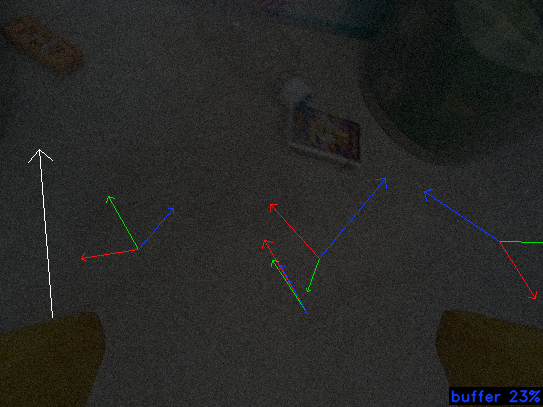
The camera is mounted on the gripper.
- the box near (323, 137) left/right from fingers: Right by 6.0 cm.
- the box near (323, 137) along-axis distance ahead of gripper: 28.0 cm.
